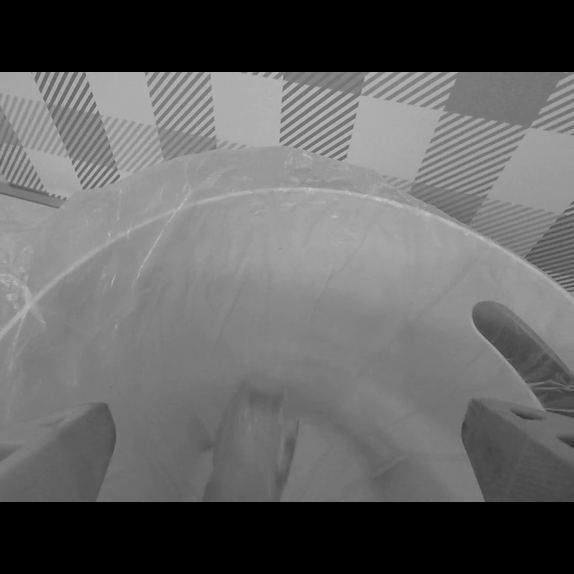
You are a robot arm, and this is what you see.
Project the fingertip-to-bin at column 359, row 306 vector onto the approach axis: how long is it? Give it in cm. 15.9 cm
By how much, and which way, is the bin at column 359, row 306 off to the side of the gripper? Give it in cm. Right by 5.4 cm
